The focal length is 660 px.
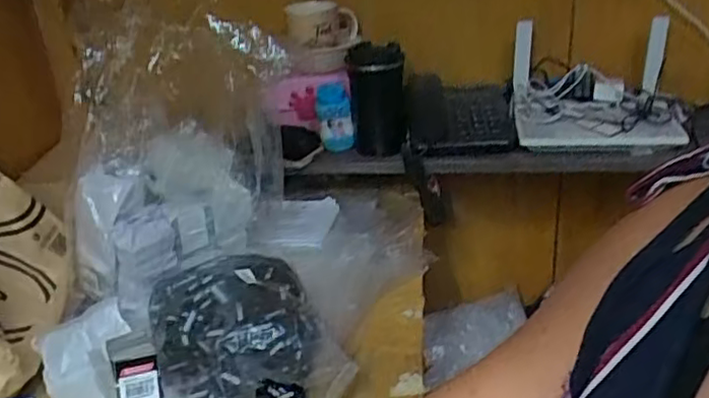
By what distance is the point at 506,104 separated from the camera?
1030 mm

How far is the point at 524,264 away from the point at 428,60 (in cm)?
45.1

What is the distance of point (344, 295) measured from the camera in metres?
0.74

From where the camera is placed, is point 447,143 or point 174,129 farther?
point 447,143

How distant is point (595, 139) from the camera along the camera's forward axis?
93.1 centimetres

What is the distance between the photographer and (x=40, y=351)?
0.64 m

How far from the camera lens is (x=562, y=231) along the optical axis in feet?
3.84

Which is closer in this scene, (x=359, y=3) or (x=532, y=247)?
(x=359, y=3)

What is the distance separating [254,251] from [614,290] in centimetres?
57.6

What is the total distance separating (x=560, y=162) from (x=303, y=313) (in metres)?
0.45

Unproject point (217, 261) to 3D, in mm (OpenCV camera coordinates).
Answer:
(-152, 70, 733)

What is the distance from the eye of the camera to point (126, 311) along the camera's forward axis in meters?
0.77

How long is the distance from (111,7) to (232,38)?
22.2 centimetres

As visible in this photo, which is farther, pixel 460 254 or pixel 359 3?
pixel 460 254

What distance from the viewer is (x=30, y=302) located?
0.69 metres

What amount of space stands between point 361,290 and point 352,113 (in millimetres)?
298

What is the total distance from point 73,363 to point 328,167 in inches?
18.02

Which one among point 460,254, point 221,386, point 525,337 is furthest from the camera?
point 460,254

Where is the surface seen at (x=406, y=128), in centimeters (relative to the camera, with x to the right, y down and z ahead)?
(7.9, -10.6, 99.3)

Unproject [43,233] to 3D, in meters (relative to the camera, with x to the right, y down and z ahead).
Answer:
(-0.361, 0.039, 0.763)

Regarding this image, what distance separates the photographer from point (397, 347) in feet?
2.23

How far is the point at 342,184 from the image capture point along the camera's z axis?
971 millimetres

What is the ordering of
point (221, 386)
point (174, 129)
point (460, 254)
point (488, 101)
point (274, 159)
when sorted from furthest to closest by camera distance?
point (460, 254) > point (488, 101) > point (274, 159) > point (174, 129) > point (221, 386)
